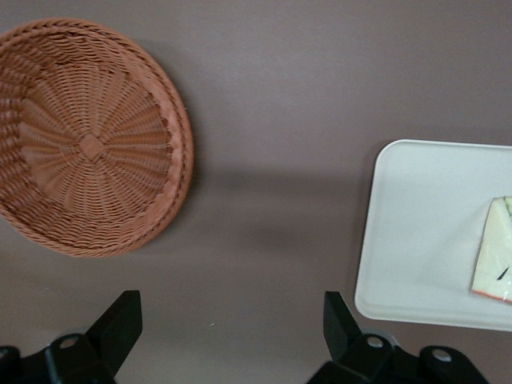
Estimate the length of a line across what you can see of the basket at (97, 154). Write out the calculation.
Real size ≈ 28.5 cm
Edges: (96, 24), (96, 256)
Size in the image = 256 - 24 = 232 px
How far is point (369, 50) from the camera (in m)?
0.39
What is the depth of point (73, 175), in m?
0.43
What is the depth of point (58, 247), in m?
0.42
